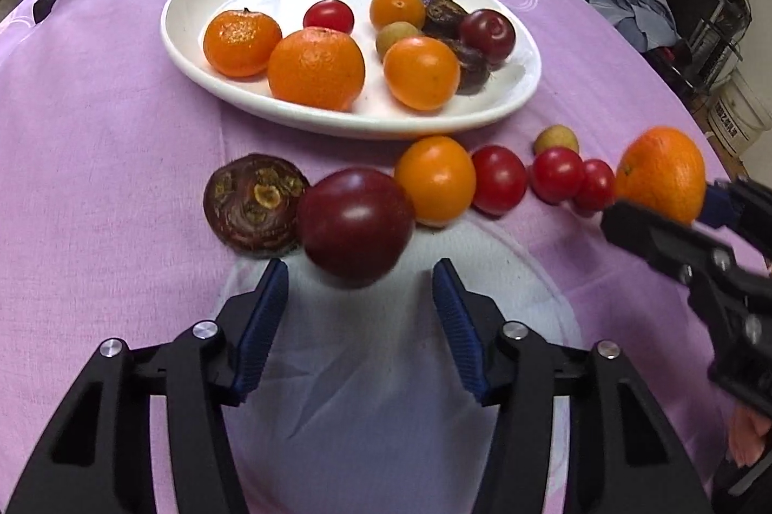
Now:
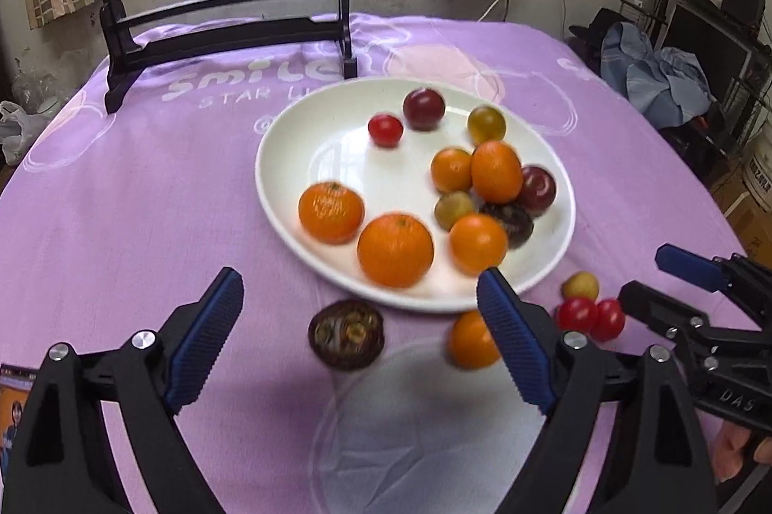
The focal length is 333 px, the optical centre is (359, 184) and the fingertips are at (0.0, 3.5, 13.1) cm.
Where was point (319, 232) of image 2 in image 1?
[226, 61]
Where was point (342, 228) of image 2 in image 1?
[251, 53]
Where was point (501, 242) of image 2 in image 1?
[451, 66]
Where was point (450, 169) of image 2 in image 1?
[392, 5]
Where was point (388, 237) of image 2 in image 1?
[304, 43]
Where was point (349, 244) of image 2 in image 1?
[261, 76]
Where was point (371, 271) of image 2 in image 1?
[285, 88]
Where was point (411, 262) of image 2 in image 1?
[336, 75]
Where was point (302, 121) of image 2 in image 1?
out of view
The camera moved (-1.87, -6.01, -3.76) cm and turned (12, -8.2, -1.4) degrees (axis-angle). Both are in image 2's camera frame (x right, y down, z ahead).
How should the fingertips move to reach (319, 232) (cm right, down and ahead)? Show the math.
In image 1: (226, 61)
Lens distortion: too large to triangulate
Estimated depth ≈ 20.5 cm
Right of the camera = (x - centre x) × depth / focal length = (319 - 359) × 20.5 / 333 = -2.5 cm
Down from the camera = (y - centre y) × depth / focal length = (232 - 184) × 20.5 / 333 = 3.0 cm
From the fingertips = (right, down, depth) - fingertips = (-2.5, 3.0, 20.5) - (0.0, 3.5, 13.1) = (-2.5, -0.5, 7.4) cm
Is that point where the fingertips would close? no
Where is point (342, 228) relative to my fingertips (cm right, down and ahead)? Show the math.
In image 1: (251, 53)
Lens distortion: too large to triangulate
Estimated depth ≈ 20.5 cm
Right of the camera = (x - centre x) × depth / focal length = (342 - 359) × 20.5 / 333 = -1.0 cm
Down from the camera = (y - centre y) × depth / focal length = (228 - 184) × 20.5 / 333 = 2.7 cm
From the fingertips = (right, down, depth) - fingertips = (-1.0, 2.7, 20.5) - (0.0, 3.5, 13.1) = (-1.0, -0.8, 7.4) cm
Is that point where the fingertips would close? no
